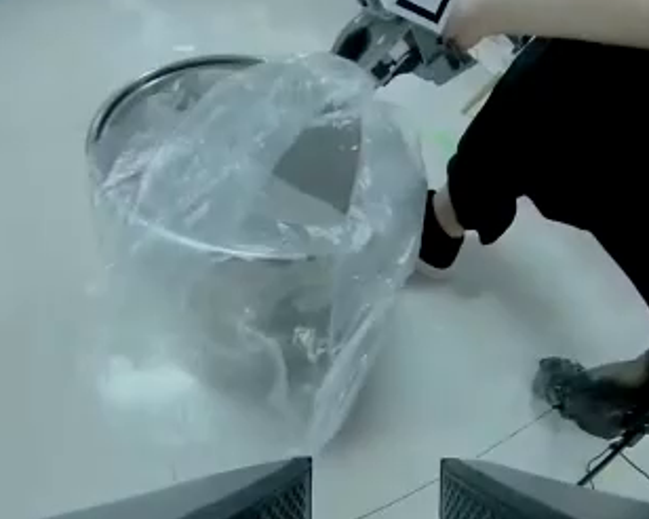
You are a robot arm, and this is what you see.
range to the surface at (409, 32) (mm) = 284
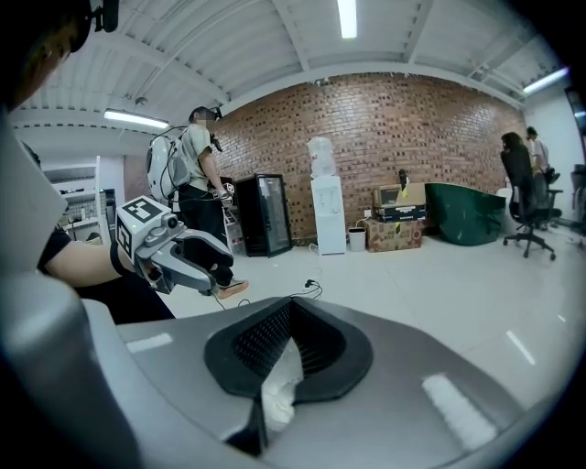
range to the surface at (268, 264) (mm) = 1545
